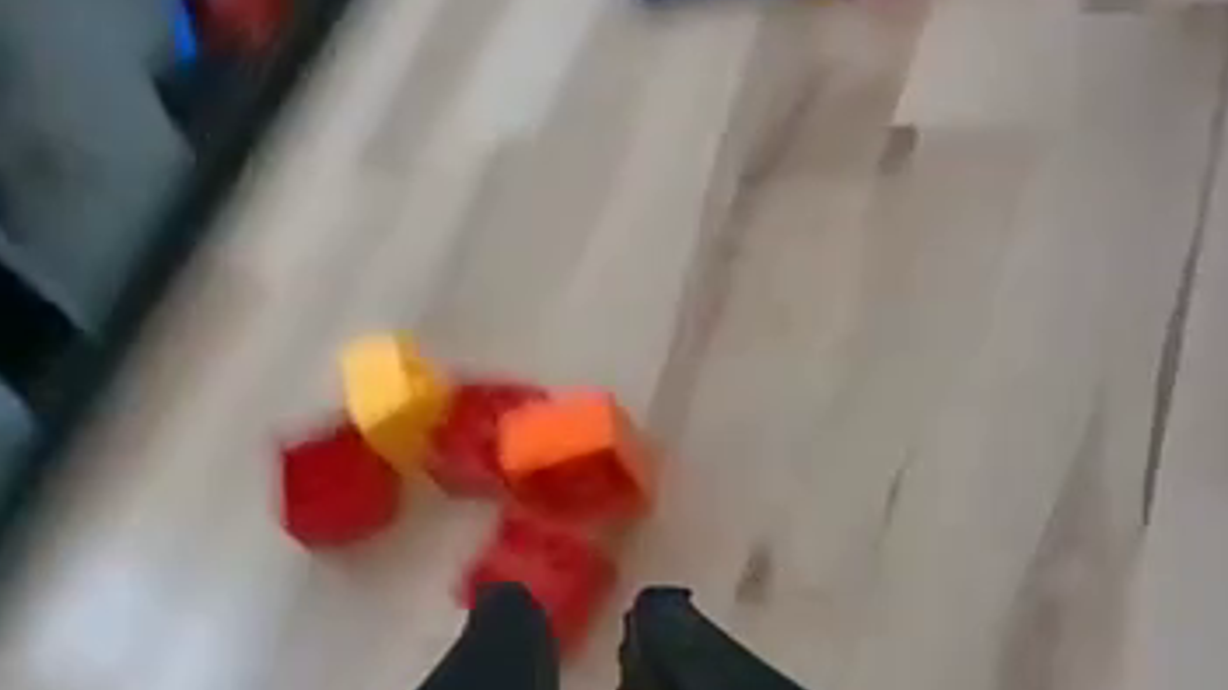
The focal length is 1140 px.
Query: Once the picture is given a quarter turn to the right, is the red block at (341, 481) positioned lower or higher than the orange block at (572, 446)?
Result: higher
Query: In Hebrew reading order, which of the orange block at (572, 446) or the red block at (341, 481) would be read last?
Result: the red block
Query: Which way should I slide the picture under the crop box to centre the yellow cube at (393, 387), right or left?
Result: right
